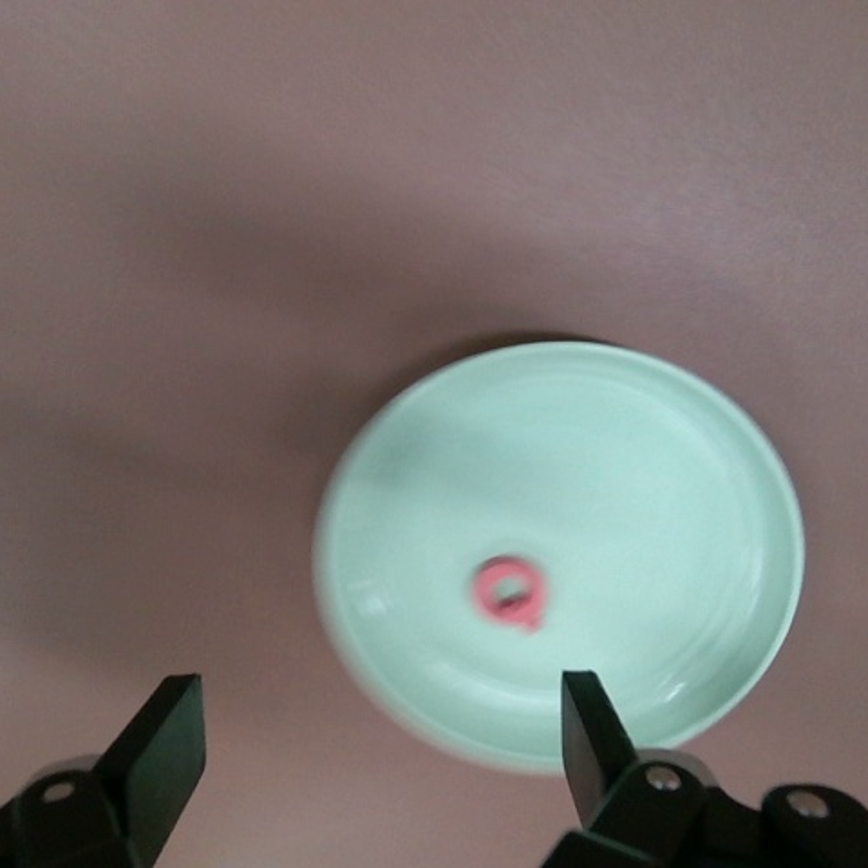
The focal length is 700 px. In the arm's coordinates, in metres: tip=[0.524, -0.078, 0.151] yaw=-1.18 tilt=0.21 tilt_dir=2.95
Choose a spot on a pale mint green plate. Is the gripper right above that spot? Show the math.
Pale mint green plate: pixel (594, 462)
Spot straight below the gripper: (438, 475)
Offset right in the image ≈ 0.066 m
Offset up in the image ≈ 0.007 m
Image right, in the arm's axes = (cos(yaw), sin(yaw)) = (cos(-1.18), sin(-1.18)) = (0.381, -0.925)
Image up, in the arm's axes = (-sin(yaw), cos(yaw)) = (0.925, 0.381)
Move = offset right × image right + offset up × image up = 0.066 × (0.381, -0.925) + 0.007 × (0.925, 0.381) = (0.032, -0.058) m
Goal = tip + move = (0.524, -0.078) + (0.032, -0.058) = (0.556, -0.136) m
Distance to move = √(0.032² + (-0.058)²) = 0.066 m
Lined up (within 0.02 m)? 0.066 ≥ 0.02, so no
